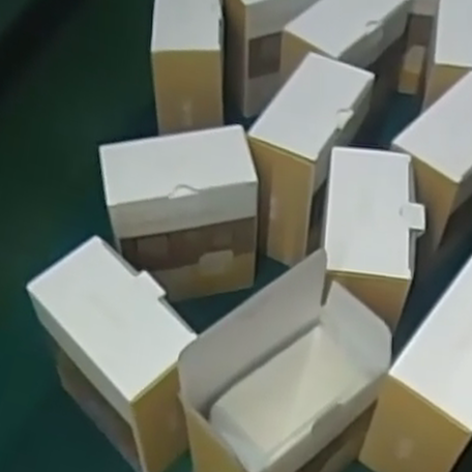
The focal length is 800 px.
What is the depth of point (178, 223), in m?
0.656
